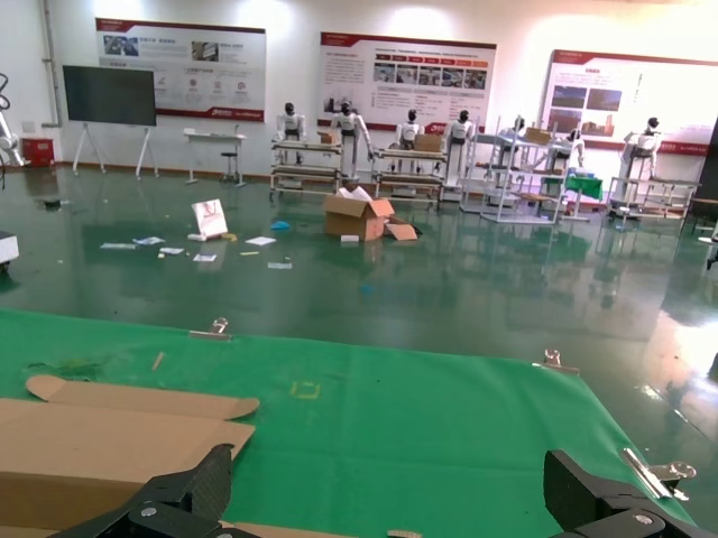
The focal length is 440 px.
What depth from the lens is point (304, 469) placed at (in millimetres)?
486

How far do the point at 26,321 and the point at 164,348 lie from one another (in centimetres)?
27.3

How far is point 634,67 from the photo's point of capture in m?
6.657

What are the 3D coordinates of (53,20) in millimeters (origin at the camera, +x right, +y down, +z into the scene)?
(-4752, -3879, 6707)

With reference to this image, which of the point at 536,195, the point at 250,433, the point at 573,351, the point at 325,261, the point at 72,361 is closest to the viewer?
the point at 250,433

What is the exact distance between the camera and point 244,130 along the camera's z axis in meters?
7.296

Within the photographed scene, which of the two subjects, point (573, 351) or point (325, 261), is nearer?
point (573, 351)

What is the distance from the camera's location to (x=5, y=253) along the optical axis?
2.756 m

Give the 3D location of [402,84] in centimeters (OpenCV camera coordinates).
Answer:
(65.1, -299.1, 699.2)

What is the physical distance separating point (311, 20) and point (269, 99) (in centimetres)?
134.7

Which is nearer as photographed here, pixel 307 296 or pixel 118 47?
pixel 307 296

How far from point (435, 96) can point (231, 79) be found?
3.287m

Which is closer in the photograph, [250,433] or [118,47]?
[250,433]

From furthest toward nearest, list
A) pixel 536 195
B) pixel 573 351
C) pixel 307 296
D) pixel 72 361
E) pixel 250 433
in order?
1. pixel 536 195
2. pixel 307 296
3. pixel 573 351
4. pixel 72 361
5. pixel 250 433

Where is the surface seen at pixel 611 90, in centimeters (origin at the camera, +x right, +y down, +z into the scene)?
(390.3, -283.3, 677.5)

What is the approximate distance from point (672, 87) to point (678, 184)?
148.4 cm

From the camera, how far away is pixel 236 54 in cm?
690.0

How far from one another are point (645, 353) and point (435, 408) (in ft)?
8.771

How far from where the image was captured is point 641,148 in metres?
6.664

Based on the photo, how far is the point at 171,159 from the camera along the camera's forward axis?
24.204ft

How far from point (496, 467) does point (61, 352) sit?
655mm

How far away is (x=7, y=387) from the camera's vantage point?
0.583 m

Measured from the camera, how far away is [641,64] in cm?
663.7
